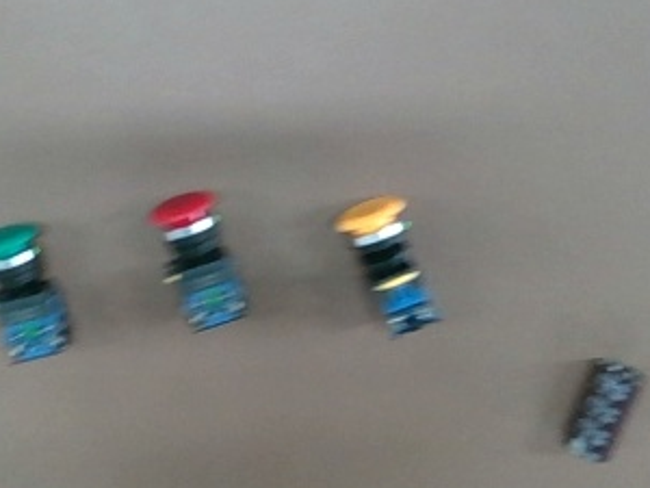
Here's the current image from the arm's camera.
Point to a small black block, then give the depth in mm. (x=601, y=411), 557 millimetres
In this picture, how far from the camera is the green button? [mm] 482 millimetres
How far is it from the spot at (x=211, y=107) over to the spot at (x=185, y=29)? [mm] 48 millimetres
